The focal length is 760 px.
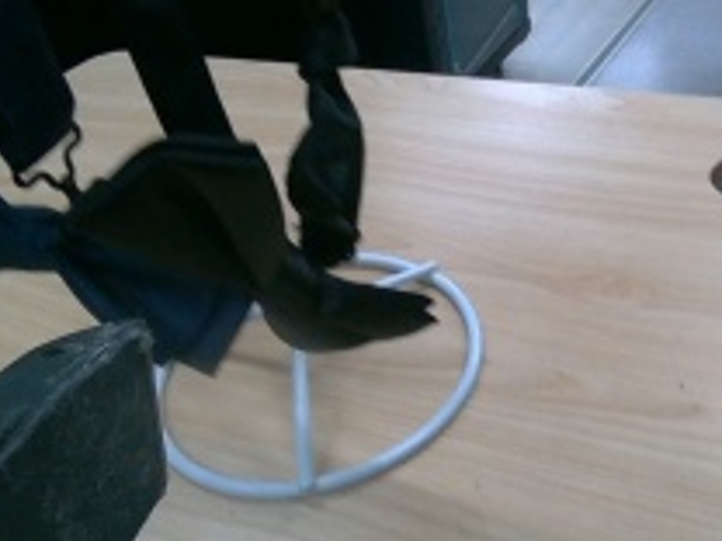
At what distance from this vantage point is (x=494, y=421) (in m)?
0.269

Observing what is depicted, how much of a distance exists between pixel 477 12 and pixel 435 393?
1.718 meters

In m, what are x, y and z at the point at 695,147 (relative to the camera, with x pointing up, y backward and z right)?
(0.066, -0.385, 0.179)

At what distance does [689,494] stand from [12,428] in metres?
0.215

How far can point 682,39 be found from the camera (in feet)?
6.591

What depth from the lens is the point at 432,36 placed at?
1.570m

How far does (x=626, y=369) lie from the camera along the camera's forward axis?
0.899 ft

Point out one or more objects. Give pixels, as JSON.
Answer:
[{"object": "bow tie", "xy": [32, 230]}]

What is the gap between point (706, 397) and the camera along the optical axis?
255 mm

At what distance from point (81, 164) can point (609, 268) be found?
1.157ft

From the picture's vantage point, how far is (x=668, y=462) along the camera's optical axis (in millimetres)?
238

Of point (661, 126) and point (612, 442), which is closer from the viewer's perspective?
point (612, 442)

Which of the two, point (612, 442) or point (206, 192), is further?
point (612, 442)

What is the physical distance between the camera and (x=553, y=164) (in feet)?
1.308

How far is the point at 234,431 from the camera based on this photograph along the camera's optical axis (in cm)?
29.4

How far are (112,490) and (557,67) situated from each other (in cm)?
209.2

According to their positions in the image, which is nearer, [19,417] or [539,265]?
[19,417]

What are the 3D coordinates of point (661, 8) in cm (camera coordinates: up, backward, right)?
(79.7, -221.2, 91.1)
